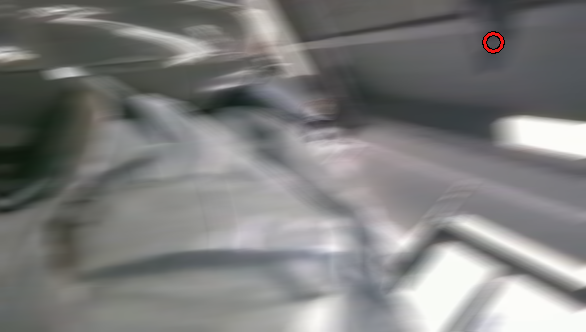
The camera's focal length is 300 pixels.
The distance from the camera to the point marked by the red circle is 641 millimetres.
